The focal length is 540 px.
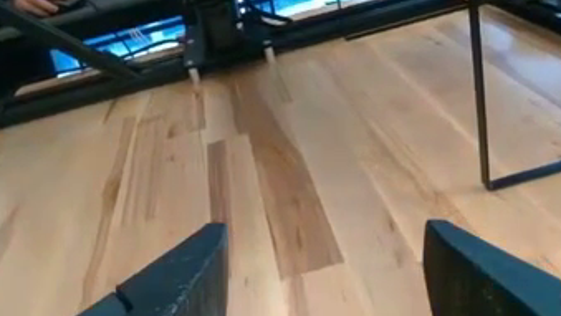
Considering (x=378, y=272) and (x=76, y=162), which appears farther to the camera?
(x=76, y=162)

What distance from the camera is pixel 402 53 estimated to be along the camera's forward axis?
0.65m

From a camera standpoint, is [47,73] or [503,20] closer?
[503,20]

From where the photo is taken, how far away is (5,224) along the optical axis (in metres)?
0.50

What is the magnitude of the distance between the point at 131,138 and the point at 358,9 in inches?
15.52

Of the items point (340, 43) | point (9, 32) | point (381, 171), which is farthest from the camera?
point (9, 32)

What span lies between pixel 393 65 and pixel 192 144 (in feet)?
0.82

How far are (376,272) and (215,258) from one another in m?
0.27

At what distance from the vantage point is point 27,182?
572 mm

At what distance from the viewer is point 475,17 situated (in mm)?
337

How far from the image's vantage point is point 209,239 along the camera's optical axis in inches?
3.68

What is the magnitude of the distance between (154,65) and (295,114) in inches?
11.92

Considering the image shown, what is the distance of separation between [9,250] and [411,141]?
0.36 m

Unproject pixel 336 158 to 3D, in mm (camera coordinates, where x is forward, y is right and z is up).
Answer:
(472, 49, 0)

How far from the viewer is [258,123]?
0.57m

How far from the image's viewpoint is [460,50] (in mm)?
616

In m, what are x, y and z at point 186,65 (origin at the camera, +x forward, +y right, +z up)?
(0.728, -0.128, 0.126)

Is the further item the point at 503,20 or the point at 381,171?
the point at 503,20

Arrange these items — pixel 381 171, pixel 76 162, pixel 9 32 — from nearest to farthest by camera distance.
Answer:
pixel 381 171 < pixel 76 162 < pixel 9 32

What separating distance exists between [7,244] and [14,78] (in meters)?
0.71

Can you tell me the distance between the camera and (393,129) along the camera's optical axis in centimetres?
49.4

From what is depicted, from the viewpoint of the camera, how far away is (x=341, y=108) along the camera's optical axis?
1.828 ft

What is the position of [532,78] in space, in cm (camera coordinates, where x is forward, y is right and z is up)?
(52.0, 24.5, 7.7)
